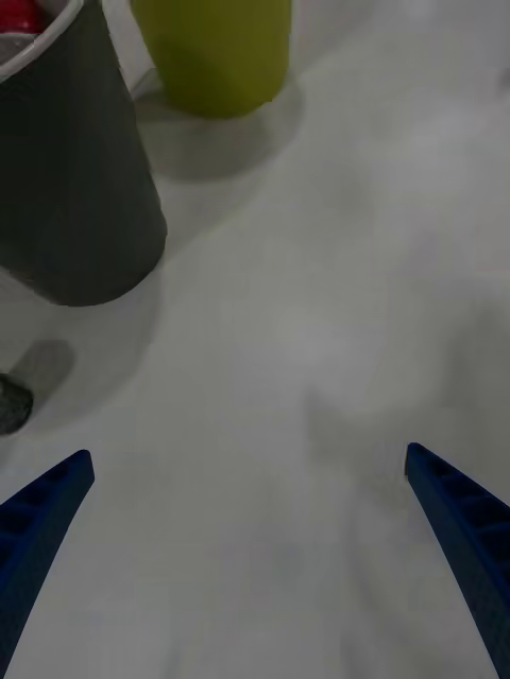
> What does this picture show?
A pale surface seen between two dark blue gripper fingers, with a dark gray cup-like container, a yellow-green container and a small dark object near the edges.
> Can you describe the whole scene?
Two dark blue gripper fingers reach in from the lower left and lower right over a mostly bare, whitish-gray surface with soft shadows. A dark gray container with a light rim and something red inside is at the upper left, next to a yellow-green container at the top. A small dark object is partly in view at the left edge.
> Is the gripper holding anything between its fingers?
No, it's empty.
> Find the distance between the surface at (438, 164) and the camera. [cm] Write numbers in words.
forty-four centimetres
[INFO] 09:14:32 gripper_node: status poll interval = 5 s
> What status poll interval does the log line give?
5 s
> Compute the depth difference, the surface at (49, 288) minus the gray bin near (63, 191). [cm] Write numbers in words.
ten centimetres
